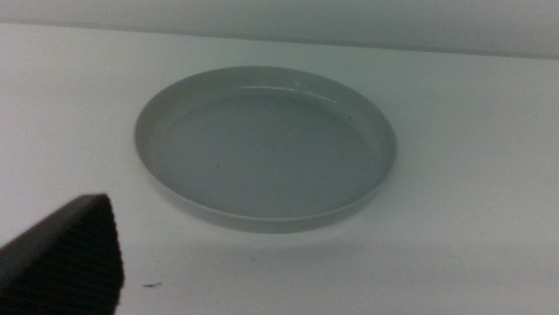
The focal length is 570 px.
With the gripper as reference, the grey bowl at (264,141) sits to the left.
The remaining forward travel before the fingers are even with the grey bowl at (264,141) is 0.292 meters.
